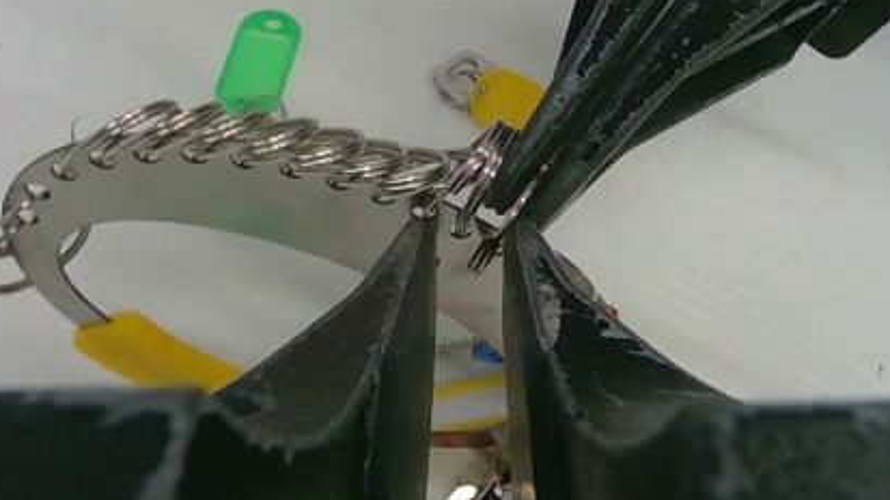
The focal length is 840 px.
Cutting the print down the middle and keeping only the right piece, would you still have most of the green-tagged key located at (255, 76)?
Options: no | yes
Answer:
no
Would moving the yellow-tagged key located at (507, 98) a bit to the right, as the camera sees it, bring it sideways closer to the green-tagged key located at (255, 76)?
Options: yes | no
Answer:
no
